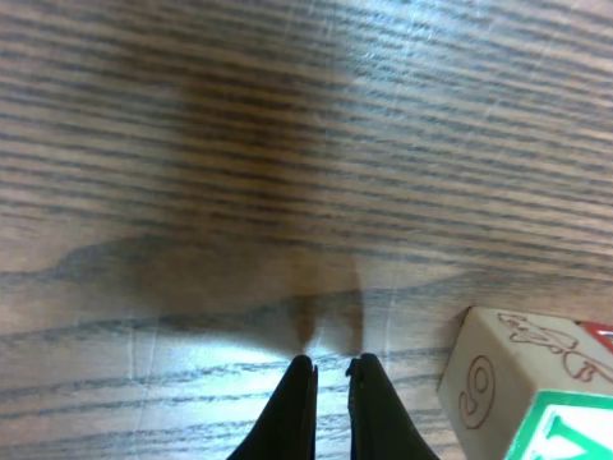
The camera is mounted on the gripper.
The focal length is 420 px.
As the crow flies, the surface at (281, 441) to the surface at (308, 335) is 0.04 meters.
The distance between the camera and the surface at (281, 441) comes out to 0.06 meters.
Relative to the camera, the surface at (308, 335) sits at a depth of 0.10 meters.
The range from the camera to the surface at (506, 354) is 0.08 meters.
